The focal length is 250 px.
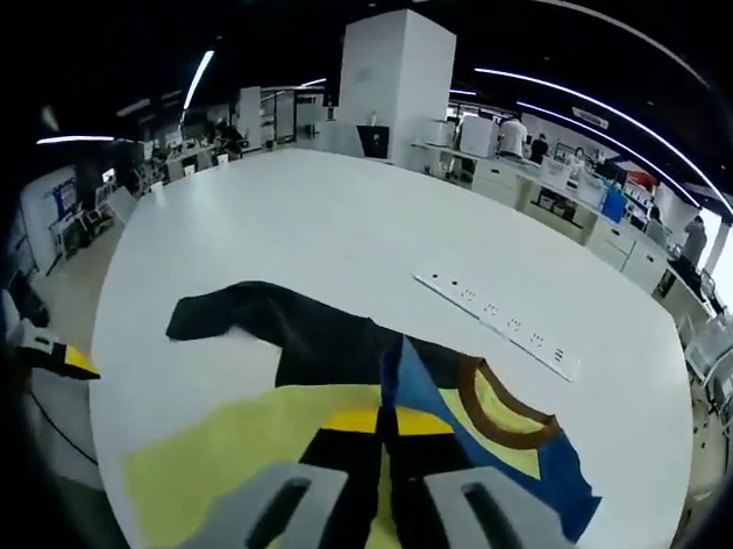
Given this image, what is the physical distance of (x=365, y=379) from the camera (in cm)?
23.5

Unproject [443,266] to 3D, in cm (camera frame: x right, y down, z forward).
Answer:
(13.4, -1.4, 41.0)

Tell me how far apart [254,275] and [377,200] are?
412mm

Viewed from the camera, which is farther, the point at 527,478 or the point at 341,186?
the point at 341,186

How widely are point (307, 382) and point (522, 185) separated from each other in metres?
2.43

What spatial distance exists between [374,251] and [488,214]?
426 millimetres

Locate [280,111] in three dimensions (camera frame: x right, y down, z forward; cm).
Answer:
(-216.0, -408.5, 483.4)

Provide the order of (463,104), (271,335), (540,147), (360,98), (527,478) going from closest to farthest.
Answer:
1. (527,478)
2. (271,335)
3. (360,98)
4. (540,147)
5. (463,104)

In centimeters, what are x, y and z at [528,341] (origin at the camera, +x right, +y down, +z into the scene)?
(22.5, 9.0, 27.8)

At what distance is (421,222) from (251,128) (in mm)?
6100

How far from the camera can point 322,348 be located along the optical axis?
0.865ft

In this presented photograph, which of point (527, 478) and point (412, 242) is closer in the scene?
point (527, 478)

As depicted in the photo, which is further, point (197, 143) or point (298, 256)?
point (197, 143)

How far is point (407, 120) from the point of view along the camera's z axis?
2.29 m

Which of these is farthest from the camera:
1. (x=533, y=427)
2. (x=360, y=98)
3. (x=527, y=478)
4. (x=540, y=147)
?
(x=540, y=147)

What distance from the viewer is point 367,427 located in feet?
0.26

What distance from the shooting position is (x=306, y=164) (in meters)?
1.07

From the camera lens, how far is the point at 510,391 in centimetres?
22.1

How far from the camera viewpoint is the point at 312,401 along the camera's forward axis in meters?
0.21

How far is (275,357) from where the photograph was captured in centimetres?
25.4

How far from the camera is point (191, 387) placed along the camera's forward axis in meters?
0.21

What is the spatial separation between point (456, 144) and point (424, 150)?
2.009ft

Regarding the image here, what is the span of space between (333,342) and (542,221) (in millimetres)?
3843
